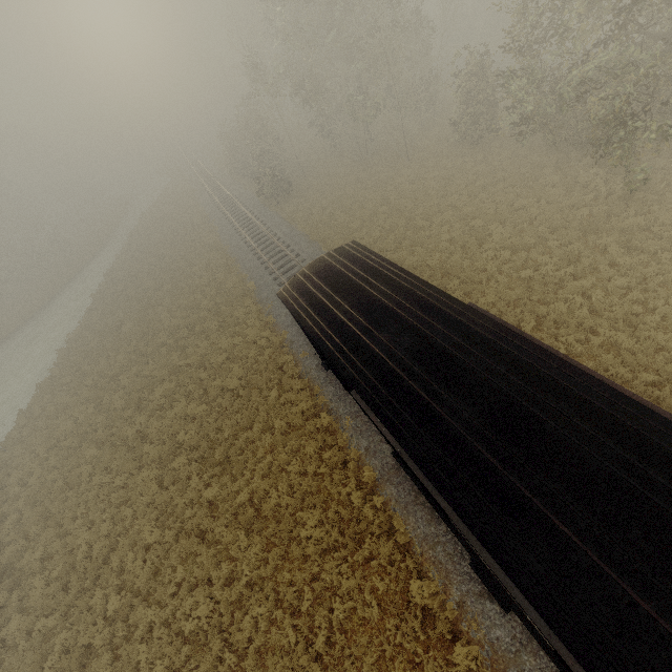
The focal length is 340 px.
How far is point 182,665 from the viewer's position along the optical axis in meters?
10.3

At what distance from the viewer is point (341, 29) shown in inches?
962

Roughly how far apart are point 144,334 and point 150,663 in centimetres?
1944

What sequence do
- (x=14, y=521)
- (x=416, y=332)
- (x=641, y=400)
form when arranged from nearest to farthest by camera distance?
(x=641, y=400), (x=416, y=332), (x=14, y=521)

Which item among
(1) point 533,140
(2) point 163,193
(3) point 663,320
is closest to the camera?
(3) point 663,320

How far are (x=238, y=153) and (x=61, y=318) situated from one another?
2751 cm

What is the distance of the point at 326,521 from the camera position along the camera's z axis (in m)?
11.4

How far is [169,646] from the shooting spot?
1041cm

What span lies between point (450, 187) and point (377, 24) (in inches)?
472

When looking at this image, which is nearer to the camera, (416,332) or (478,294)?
(416,332)

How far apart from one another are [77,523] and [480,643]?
1705 cm

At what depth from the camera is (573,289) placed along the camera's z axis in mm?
13336

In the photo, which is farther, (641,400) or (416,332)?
(416,332)

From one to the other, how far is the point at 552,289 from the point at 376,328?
32.6 ft

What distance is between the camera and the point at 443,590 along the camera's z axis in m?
8.95

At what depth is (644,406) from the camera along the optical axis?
541 cm

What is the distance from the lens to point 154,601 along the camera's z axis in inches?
474

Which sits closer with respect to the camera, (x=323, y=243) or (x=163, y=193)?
(x=323, y=243)

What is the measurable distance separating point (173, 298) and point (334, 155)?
21.3m

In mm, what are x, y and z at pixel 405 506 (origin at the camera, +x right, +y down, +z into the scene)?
(2169, 5300, 10438)

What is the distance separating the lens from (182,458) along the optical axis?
596 inches
